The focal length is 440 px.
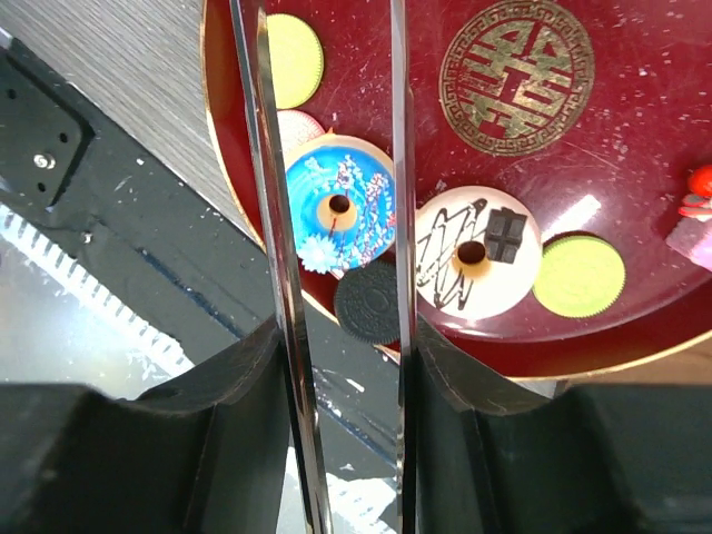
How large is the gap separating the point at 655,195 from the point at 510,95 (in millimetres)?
86

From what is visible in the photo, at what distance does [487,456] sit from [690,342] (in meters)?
0.21

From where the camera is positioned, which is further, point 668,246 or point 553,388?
point 553,388

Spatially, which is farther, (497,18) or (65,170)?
(65,170)

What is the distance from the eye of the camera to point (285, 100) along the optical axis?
8.88 inches

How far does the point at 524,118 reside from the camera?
21.0cm

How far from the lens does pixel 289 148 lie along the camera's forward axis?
0.23 metres

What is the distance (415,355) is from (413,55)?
0.17 metres

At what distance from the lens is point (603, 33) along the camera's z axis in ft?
0.63

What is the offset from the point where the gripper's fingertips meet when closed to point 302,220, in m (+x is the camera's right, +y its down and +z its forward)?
(-0.024, -0.040, 0.063)

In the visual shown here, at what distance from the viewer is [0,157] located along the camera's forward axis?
0.922ft

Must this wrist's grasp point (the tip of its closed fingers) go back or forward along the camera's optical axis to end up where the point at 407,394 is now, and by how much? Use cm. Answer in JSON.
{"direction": "back", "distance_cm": 3.6}

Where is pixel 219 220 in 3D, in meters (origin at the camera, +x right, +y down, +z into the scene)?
(-0.085, -0.028, 0.269)

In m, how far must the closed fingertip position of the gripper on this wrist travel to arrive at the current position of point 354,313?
0.08

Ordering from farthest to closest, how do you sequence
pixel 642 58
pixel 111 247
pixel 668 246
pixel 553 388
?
pixel 111 247 > pixel 553 388 > pixel 668 246 > pixel 642 58

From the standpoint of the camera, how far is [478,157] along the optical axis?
0.724 feet

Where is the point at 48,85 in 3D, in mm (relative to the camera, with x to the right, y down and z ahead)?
(-190, -111, 265)

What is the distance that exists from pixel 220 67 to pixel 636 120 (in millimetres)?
203

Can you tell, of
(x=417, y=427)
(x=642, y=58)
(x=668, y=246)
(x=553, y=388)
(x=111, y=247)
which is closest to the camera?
(x=417, y=427)

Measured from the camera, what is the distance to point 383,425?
0.29m

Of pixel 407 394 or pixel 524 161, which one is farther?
pixel 524 161

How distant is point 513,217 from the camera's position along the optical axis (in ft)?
0.64

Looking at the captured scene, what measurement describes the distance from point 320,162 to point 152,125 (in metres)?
0.13

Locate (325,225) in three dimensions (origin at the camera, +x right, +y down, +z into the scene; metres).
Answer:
(-0.016, -0.021, 0.220)

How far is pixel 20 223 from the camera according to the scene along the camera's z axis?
0.985 ft

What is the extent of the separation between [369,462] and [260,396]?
24.4 cm

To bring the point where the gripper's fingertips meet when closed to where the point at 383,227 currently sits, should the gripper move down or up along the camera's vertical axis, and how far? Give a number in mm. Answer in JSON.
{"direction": "up", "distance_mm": 37}
